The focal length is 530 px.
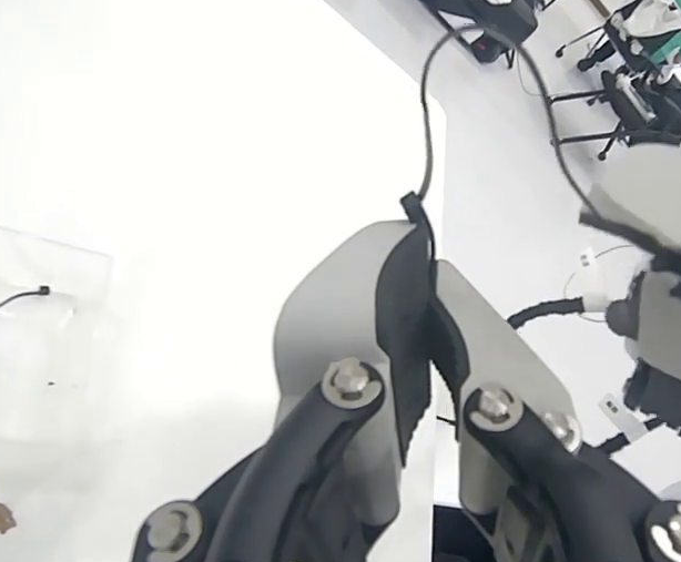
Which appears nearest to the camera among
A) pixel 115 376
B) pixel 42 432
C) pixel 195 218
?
pixel 42 432

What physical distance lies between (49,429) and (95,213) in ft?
0.415

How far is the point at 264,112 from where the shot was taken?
46.5 centimetres

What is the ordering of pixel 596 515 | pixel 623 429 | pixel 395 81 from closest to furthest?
pixel 596 515 → pixel 623 429 → pixel 395 81

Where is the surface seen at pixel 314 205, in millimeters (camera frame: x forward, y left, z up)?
(450, 21, 63)

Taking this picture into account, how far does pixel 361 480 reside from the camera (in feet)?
0.295

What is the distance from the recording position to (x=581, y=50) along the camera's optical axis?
3.857m

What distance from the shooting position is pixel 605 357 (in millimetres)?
2275

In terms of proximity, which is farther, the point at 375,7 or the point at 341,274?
the point at 375,7

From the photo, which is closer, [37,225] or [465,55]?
[37,225]

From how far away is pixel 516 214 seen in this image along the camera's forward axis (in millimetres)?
2357

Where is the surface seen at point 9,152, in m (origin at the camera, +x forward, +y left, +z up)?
(0.315, 0.183, 0.071)

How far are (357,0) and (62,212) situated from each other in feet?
7.495

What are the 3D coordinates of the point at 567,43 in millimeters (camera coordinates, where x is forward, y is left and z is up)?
(3728, -1695, 1800)

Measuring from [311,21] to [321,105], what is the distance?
129 millimetres

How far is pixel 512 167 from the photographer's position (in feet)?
8.260

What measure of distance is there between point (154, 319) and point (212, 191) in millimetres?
110

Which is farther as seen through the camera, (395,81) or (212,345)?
(395,81)

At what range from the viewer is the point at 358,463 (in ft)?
0.285

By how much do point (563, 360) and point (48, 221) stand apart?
209.8 centimetres

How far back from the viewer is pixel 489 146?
2470 mm

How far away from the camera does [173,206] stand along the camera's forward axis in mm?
365

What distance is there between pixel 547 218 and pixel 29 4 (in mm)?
2484
